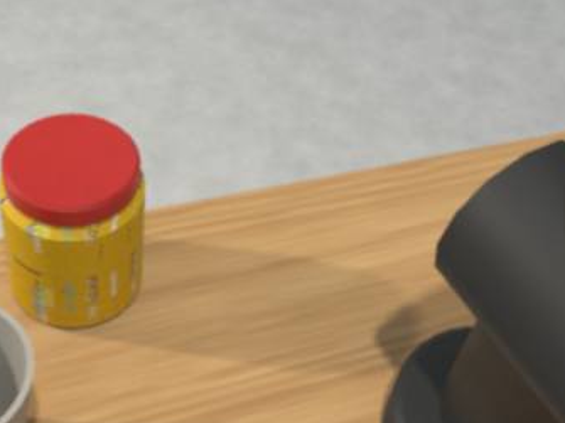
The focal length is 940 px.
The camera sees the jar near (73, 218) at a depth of 0.446 metres.
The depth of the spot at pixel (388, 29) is 2.258 metres.
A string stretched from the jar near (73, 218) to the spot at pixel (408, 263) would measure 0.220 metres.
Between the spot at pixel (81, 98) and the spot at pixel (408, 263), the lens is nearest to the spot at pixel (408, 263).
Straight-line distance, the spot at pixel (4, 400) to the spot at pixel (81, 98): 1.571 metres.
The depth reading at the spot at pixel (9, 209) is 0.459 metres.
